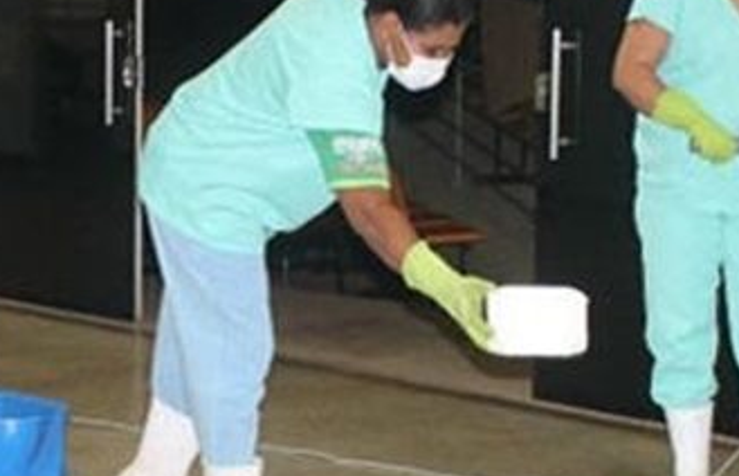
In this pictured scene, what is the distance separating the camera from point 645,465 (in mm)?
4888

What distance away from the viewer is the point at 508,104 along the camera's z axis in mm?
8106

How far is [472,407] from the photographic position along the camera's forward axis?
5620 millimetres

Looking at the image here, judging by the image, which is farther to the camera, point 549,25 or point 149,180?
point 549,25

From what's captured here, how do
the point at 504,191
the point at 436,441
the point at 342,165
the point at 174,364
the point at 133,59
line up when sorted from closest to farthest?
the point at 342,165, the point at 174,364, the point at 436,441, the point at 133,59, the point at 504,191

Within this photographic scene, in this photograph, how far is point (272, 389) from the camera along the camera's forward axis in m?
5.92

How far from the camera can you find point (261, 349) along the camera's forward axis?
3728mm

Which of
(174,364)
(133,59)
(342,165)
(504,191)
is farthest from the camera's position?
(504,191)

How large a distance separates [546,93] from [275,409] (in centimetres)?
120

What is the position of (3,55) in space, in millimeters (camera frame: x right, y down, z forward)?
(-1402, -701, 7360)

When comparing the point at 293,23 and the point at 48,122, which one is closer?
the point at 293,23

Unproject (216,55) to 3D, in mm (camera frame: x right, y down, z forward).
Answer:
(-618, -740, 7797)

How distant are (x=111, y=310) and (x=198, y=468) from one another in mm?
2287

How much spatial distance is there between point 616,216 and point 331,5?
6.89 feet

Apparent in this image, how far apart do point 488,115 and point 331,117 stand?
4.93 metres

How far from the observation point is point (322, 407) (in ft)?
18.4

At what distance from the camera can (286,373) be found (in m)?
6.18

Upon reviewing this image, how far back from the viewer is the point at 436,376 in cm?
613

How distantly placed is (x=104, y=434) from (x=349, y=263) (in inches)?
121

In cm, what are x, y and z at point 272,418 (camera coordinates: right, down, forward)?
(-27, 51, 546)

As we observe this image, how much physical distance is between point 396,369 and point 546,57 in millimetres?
1310

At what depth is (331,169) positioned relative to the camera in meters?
3.32

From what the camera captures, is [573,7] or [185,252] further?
[573,7]
